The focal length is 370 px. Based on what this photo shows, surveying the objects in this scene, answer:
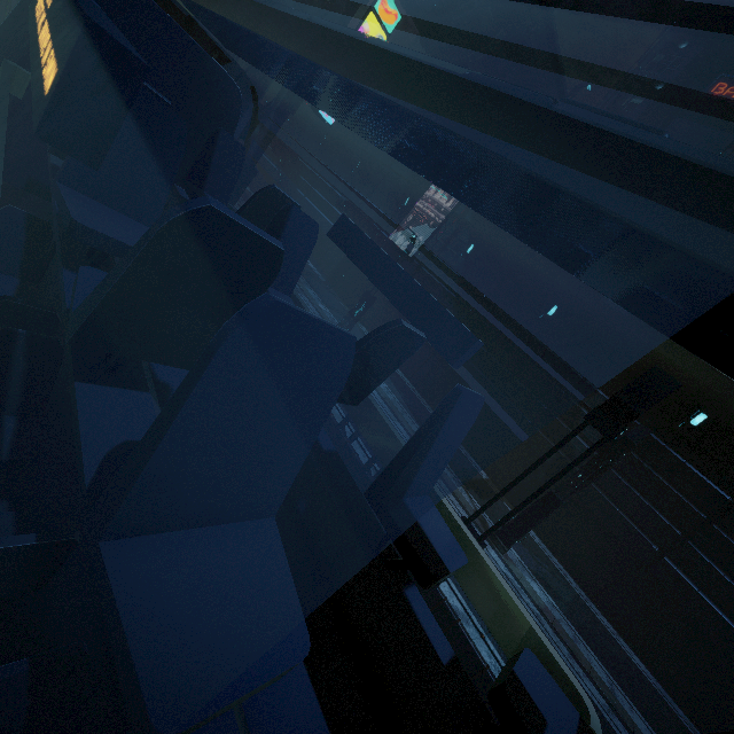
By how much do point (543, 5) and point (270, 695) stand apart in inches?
599

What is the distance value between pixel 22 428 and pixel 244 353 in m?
3.02

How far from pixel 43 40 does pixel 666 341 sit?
17.9m

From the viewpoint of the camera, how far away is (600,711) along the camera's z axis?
858 cm

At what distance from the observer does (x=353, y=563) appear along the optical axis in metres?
1.88

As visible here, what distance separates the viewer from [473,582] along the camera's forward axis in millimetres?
2154

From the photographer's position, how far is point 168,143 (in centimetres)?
223

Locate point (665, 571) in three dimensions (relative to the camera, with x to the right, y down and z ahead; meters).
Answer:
(10.27, 7.04, 12.62)

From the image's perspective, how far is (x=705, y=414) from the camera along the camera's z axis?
12961 millimetres

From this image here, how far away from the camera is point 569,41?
35.2 m

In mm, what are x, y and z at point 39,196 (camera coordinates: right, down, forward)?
(-4039, -2101, 4527)

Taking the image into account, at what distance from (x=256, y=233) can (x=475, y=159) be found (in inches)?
31.0

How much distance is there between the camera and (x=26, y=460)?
2617mm

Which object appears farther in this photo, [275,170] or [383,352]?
[275,170]

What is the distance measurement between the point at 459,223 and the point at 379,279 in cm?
1971

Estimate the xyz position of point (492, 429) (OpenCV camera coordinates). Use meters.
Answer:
(5.87, 2.92, 17.16)

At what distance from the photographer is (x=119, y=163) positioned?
6.98 feet

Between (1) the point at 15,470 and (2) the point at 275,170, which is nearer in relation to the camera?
(1) the point at 15,470

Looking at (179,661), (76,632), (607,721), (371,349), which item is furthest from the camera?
(607,721)

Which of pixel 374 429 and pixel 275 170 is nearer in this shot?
pixel 374 429

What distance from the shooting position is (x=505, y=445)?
16.7 m

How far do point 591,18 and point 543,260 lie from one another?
35.4 metres

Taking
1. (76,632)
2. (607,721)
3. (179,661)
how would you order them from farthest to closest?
(607,721)
(76,632)
(179,661)
